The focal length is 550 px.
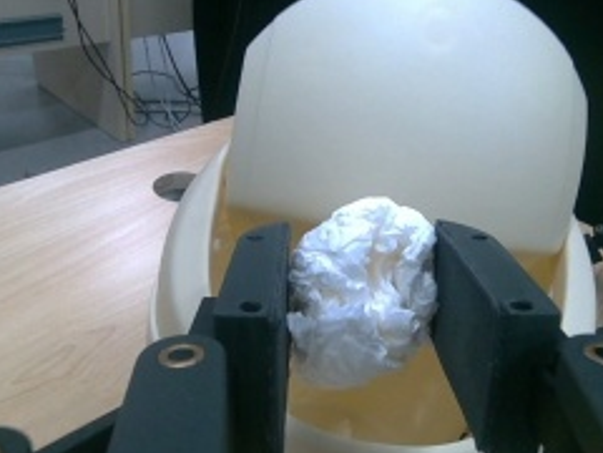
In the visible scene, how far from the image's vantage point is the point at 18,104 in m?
1.905

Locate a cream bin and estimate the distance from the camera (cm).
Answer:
(408, 96), 13.1 cm

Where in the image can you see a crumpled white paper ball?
(365, 285)

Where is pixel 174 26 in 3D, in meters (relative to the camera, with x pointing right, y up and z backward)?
(-0.393, 0.619, -1.704)

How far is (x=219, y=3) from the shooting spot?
1.413 m

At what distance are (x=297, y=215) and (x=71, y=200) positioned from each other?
1.156 feet

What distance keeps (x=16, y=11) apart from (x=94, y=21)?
20.7 centimetres

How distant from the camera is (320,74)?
133 millimetres

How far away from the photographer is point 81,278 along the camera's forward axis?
36.5 centimetres

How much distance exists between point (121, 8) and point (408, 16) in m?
1.597

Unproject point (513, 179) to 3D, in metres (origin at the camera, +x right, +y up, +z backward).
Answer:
(0.052, 0.011, -0.133)

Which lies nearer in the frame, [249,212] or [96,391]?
[249,212]

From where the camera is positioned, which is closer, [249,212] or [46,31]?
[249,212]

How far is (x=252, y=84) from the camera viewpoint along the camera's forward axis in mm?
137

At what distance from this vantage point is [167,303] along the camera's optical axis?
0.468 feet

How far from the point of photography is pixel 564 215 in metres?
0.139

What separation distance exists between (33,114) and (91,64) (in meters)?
0.325

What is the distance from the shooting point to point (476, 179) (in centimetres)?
13.2

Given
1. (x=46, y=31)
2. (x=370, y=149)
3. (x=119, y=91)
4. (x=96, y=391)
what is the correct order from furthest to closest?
1. (x=119, y=91)
2. (x=46, y=31)
3. (x=96, y=391)
4. (x=370, y=149)
